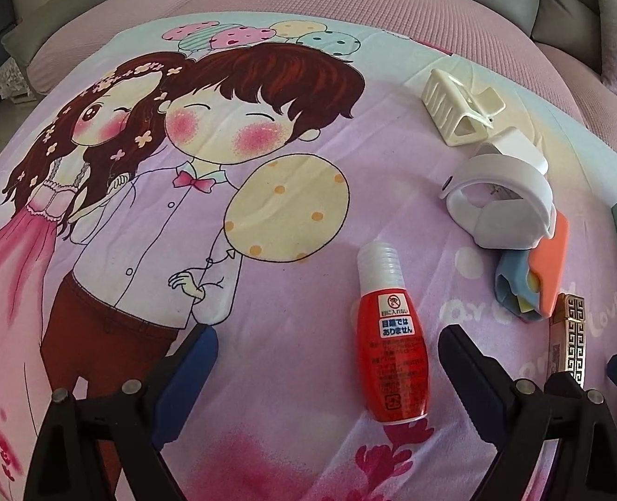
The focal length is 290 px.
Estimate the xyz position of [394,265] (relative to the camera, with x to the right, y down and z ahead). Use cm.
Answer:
(3.7, 0.6, 11.9)

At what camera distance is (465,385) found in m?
0.08

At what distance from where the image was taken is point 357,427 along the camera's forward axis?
0.327 ft

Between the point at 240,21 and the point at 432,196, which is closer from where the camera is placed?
the point at 432,196

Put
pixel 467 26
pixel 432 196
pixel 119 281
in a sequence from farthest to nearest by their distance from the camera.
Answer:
pixel 467 26 → pixel 432 196 → pixel 119 281

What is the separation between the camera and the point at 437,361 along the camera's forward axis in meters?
0.11

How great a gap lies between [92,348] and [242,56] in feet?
0.77

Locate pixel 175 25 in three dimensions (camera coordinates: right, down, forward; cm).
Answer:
(-17.2, -28.0, 24.5)

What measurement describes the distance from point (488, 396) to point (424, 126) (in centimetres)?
16.5

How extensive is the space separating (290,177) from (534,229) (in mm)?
128

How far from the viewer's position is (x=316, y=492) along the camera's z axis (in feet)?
0.28

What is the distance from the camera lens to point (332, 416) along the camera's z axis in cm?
10.2

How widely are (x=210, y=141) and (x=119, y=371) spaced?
138 millimetres

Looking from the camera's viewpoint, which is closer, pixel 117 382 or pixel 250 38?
pixel 117 382

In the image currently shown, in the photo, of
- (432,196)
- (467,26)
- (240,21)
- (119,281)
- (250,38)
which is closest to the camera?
(119,281)

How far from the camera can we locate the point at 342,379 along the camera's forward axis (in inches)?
4.28

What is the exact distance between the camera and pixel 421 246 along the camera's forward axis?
5.32 inches

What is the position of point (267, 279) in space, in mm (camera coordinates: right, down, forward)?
(-18, 13, 127)

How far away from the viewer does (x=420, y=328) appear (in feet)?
0.34

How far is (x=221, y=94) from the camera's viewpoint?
0.17 metres

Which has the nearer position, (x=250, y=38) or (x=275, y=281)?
(x=275, y=281)

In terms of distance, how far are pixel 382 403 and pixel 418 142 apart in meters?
0.15

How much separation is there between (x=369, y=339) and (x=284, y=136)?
0.12 meters
